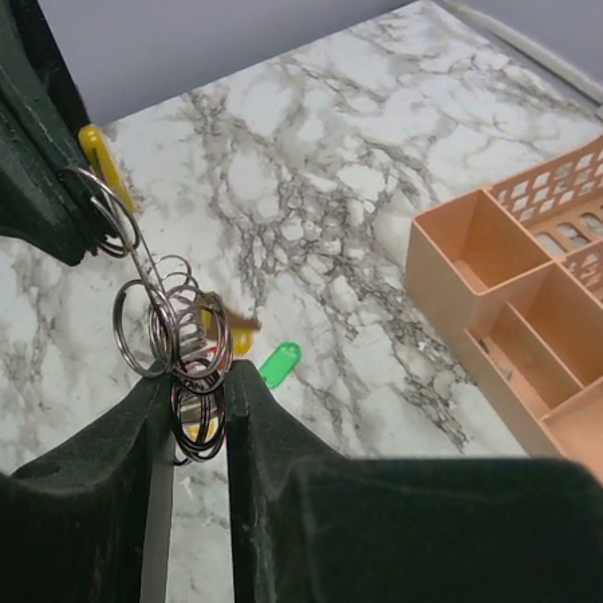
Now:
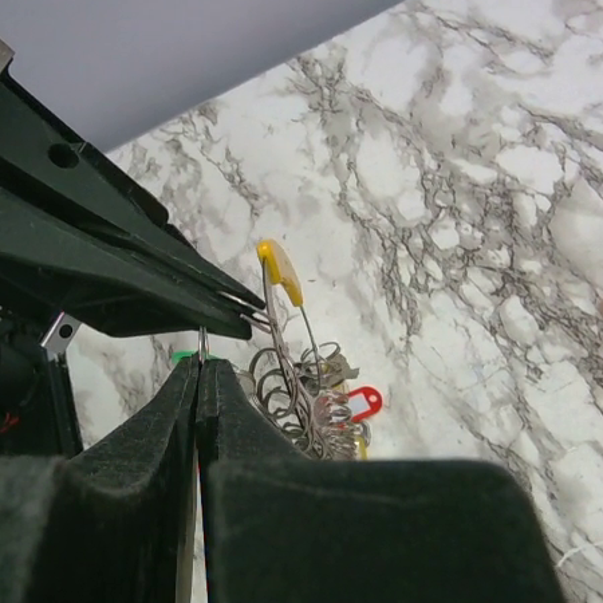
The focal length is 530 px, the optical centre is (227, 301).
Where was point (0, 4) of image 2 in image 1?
out of view
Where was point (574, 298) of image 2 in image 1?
[386, 276]
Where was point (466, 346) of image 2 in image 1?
[301, 314]
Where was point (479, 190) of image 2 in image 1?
[322, 197]
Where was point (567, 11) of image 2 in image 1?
[398, 70]
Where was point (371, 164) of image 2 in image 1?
[240, 175]
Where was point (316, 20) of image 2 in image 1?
[208, 65]
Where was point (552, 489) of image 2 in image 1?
[357, 421]
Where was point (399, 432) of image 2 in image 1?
hidden
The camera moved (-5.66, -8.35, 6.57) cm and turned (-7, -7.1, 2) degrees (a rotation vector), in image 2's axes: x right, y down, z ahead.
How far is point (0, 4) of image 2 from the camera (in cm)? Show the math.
Match in image 1: out of view, so can't triangulate
Depth ≈ 50.3 cm
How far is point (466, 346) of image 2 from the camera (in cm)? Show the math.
Match in image 1: (301, 314)
Lens distortion: small
With the camera's turn undone = (301, 314) rotated by (7, 7.1, -2) degrees = (369, 245)
Shift in y = 245 − 346 = -101 px
Pixels from centre = 245 − 301 = -56 px
Depth = (focal length × move down − pixels from centre × move ahead) / shift = (530 × (-8.35) − (-56) × 6.57) / (-101) = (-4425.5 − (-367.92)) / (-101) = -4057.58 / (-101) = 40.2 cm
